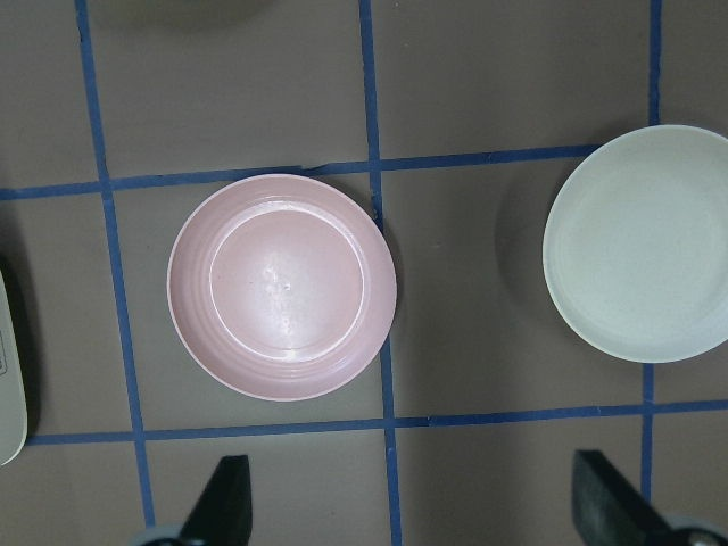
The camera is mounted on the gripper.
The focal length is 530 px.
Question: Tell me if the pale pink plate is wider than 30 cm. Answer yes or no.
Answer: no

